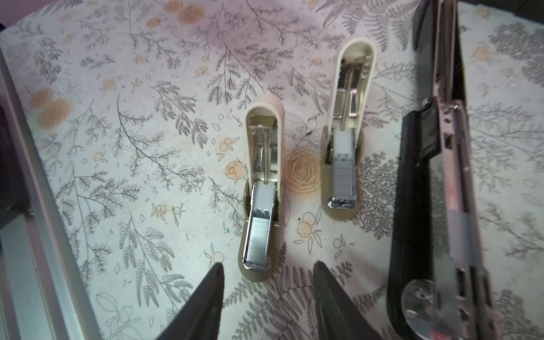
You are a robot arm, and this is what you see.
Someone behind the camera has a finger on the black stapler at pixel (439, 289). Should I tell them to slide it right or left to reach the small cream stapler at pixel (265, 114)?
left
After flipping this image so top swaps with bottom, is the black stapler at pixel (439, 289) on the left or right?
right
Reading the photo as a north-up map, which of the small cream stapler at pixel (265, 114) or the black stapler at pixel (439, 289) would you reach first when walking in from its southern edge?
the black stapler
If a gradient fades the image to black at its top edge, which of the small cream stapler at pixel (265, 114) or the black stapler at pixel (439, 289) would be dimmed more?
the small cream stapler
